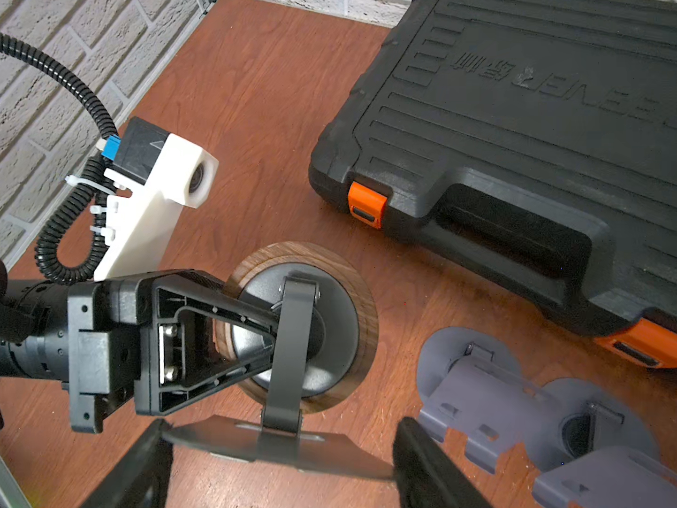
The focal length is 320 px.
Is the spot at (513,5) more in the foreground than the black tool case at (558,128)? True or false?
False.
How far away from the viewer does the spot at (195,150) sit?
6.5 in.
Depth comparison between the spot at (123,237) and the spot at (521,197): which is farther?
The spot at (521,197).
